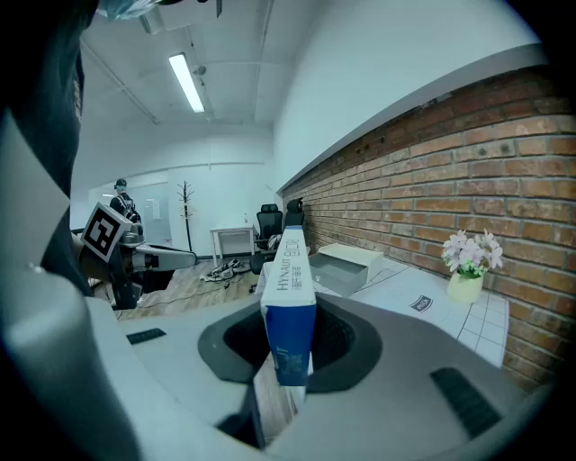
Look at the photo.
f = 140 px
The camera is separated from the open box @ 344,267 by 0.51 m.
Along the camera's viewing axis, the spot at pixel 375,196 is 0.67 m out.
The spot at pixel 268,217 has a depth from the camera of 2.71 m.
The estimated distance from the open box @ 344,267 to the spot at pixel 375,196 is 0.45 m.
